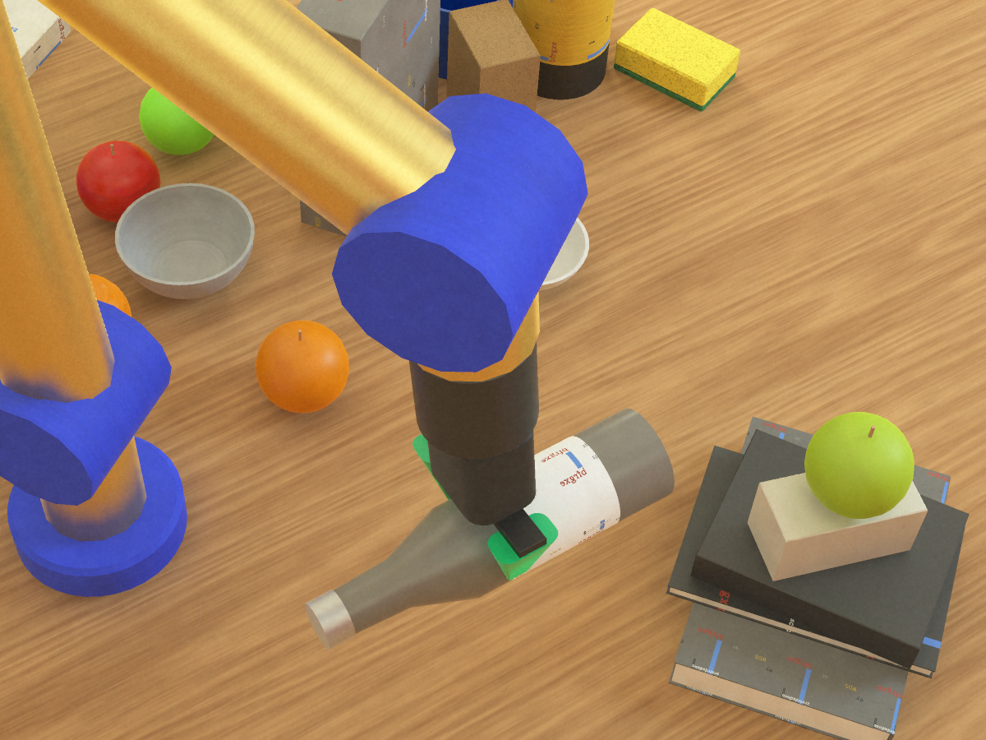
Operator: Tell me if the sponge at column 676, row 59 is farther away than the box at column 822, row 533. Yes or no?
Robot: yes
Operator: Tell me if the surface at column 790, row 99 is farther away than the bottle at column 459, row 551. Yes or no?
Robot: yes
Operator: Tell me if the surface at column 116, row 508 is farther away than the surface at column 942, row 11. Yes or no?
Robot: no
